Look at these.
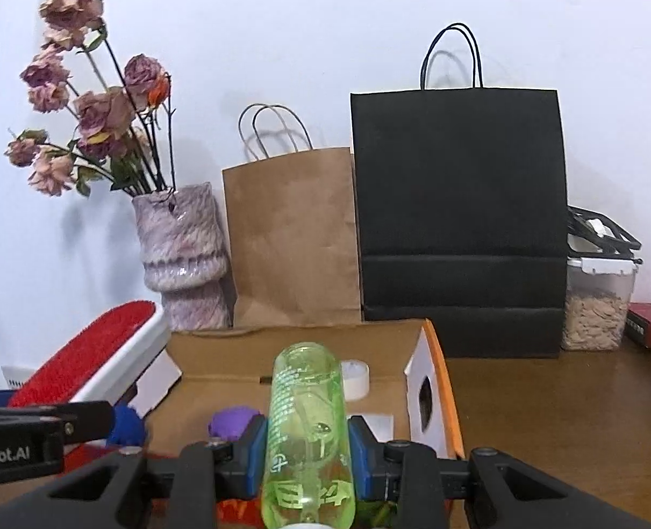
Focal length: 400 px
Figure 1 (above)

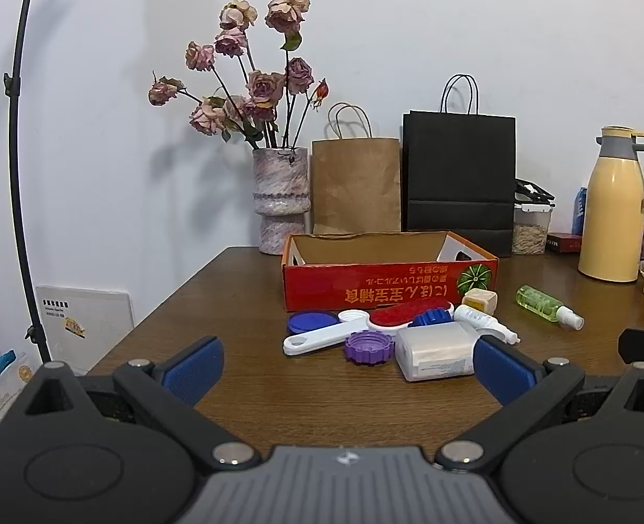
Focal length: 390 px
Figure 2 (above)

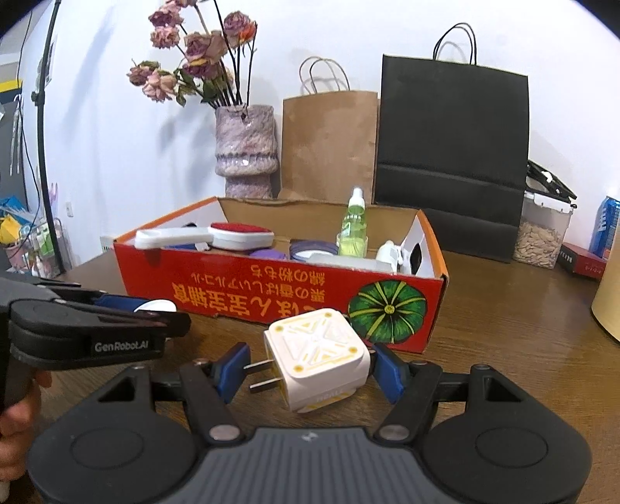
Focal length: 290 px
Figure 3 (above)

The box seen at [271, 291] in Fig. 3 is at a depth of 229 millimeters.
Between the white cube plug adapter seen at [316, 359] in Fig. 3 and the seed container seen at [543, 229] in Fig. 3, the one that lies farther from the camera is the seed container.
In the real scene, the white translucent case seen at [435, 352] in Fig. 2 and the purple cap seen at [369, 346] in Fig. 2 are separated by 75 millimeters, point to point.
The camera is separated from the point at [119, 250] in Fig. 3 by 262 millimeters.
